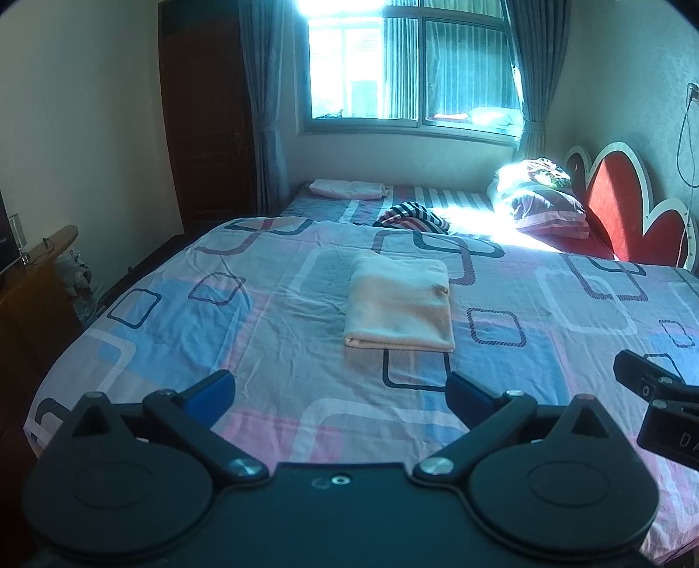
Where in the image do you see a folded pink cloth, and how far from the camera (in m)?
[347,189], 2.094 m

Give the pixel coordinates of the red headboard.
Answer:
[621, 210]

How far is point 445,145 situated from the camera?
2088mm

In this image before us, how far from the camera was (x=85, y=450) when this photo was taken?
5.2 cm

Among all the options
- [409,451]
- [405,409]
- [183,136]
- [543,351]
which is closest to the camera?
[409,451]

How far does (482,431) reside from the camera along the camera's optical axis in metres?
0.07

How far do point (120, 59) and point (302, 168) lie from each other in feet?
6.05

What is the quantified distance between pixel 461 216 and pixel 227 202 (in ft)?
6.16

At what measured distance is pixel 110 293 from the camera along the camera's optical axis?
2.05 m

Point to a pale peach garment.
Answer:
(400,304)

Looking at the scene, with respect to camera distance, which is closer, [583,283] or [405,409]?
[405,409]

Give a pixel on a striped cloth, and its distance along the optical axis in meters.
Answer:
(413, 216), 1.333 meters

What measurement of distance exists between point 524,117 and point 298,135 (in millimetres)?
1671

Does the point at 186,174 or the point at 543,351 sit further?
the point at 186,174

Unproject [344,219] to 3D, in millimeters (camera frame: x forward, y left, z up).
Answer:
(1750, -10, 420)

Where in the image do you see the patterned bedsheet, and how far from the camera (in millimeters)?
(227, 315), 592 millimeters

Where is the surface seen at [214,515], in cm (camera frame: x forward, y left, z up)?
(4.5, 2.3, -3.9)

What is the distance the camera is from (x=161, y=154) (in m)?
2.37

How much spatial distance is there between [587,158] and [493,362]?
200.7 cm

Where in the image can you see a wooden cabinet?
(31, 297)

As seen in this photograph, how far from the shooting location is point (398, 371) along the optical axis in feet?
1.60

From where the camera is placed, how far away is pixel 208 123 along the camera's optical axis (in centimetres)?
220.8

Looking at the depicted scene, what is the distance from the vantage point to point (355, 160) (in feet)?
7.43
